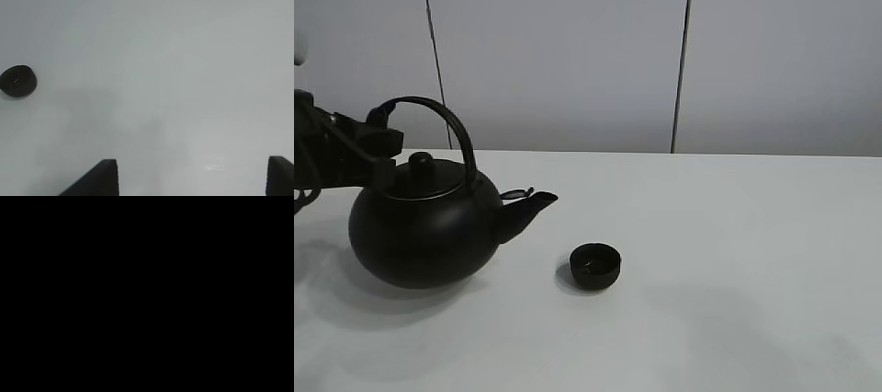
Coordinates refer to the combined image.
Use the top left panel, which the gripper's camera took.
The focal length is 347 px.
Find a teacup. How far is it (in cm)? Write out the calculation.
Location: (18, 81)
Endpoints: (17, 66), (19, 98)
Size in pixels = sqrt((19 - 17)**2 + (98 - 66)**2) = 32 px
True size ~ 4.3 cm
Distance from the camera = focal length * true size / size in pixels = 347 * 4.3 / 32 = 46.6 cm
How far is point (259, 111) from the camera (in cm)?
43.8
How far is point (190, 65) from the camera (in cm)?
48.6
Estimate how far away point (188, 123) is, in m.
0.430
